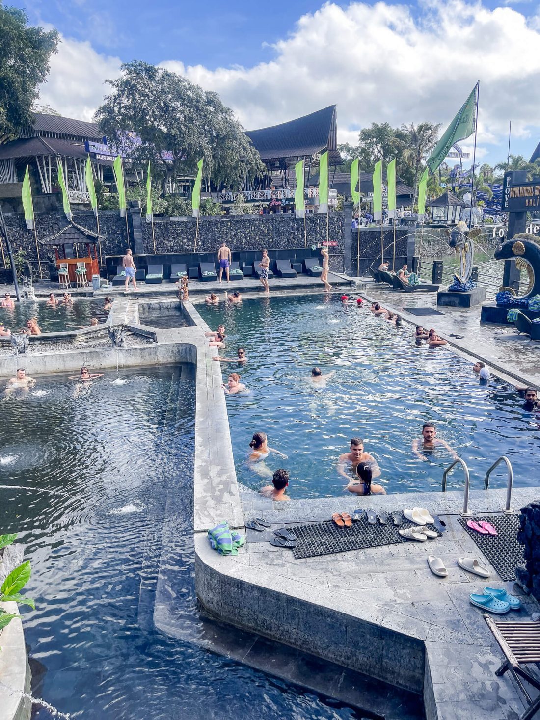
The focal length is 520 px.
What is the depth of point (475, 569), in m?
5.19
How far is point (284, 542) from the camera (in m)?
5.68
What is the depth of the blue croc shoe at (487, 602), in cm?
462.9
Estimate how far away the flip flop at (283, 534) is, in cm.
584.4
